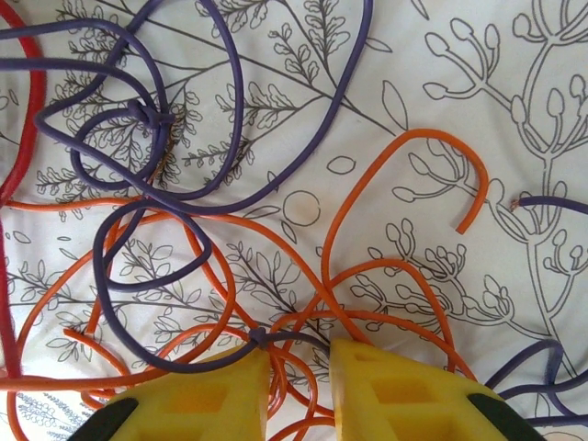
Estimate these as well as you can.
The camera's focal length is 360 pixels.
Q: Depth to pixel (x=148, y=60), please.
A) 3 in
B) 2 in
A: A)
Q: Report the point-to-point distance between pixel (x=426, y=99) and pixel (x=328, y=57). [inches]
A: 1 in
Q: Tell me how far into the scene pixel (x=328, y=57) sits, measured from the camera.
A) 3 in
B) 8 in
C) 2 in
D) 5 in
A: A)
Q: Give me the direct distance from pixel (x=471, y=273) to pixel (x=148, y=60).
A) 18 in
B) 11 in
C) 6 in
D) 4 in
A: D)
